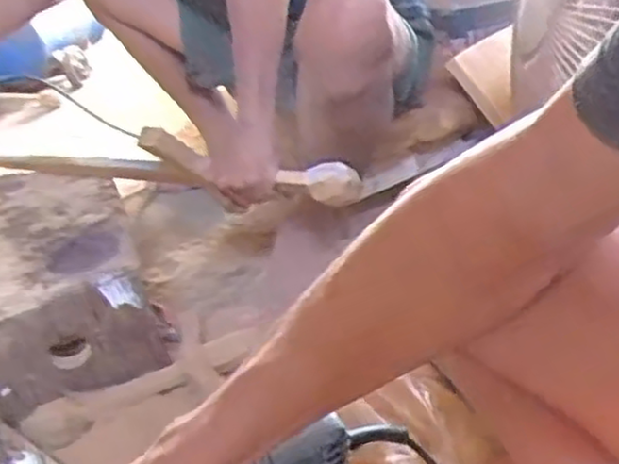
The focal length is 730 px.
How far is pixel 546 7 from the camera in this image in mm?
691

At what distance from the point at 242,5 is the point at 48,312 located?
31.07 inches

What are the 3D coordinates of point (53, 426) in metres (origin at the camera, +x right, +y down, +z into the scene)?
(-0.310, 0.235, 0.886)

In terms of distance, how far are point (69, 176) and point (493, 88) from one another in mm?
667

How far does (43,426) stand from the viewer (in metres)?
0.88

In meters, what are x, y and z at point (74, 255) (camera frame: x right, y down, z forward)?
(-0.290, 0.029, 0.905)

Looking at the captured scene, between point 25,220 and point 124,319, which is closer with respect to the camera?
point 124,319

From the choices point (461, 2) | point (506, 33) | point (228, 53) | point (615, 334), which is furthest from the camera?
point (228, 53)

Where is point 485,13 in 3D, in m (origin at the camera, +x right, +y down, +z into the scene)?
(0.312, -0.388, 1.298)

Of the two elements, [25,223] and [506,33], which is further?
[506,33]

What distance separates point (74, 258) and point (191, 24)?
631 mm

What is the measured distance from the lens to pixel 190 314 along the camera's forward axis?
42.00 inches

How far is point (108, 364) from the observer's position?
3.082ft

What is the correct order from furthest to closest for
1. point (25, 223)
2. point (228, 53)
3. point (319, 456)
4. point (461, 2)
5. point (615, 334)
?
point (228, 53) > point (461, 2) > point (25, 223) > point (319, 456) > point (615, 334)

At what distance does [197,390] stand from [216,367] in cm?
4.0

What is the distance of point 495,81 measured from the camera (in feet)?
3.76

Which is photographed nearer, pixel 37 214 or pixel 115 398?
pixel 115 398

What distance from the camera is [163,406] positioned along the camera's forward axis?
3.038ft

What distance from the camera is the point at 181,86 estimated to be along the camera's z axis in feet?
4.52

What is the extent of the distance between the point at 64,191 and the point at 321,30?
49.8 centimetres

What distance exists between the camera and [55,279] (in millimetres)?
867

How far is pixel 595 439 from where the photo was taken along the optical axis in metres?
0.40

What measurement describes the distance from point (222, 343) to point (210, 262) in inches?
12.59
